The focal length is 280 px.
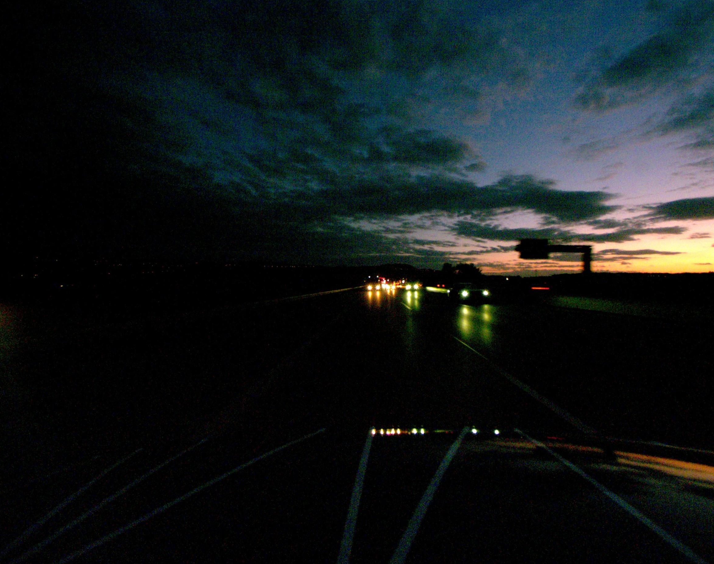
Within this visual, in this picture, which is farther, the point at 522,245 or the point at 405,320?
the point at 522,245

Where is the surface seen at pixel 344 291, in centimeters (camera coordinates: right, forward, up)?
(-219, 5216, -181)

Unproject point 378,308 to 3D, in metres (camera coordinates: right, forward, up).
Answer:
(1.41, 17.99, -1.78)

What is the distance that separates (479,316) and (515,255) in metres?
33.2

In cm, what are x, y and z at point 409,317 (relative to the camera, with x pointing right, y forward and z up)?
(256, 1319, -170)

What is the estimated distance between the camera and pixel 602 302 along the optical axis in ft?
38.8

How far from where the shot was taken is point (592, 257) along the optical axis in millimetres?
38974

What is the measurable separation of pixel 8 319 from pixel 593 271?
60.8 meters

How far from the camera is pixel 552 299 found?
1532cm

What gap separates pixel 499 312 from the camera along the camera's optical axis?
13740mm

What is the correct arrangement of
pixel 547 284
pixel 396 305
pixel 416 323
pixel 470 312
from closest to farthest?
pixel 416 323 < pixel 470 312 < pixel 396 305 < pixel 547 284

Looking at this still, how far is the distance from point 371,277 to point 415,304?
4432 centimetres

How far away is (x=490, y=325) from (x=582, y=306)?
679 cm

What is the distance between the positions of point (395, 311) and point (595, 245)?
133ft

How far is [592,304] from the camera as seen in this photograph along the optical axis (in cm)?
1241

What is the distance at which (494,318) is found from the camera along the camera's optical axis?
11775 millimetres

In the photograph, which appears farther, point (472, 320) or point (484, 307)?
point (484, 307)

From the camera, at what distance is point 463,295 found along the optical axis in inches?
870

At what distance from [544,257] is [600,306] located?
3221cm

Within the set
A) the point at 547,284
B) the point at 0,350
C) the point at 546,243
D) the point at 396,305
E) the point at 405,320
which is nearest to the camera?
the point at 0,350

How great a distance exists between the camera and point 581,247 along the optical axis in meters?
39.1

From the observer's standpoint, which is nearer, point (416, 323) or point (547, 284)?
point (416, 323)

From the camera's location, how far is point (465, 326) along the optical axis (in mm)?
10087
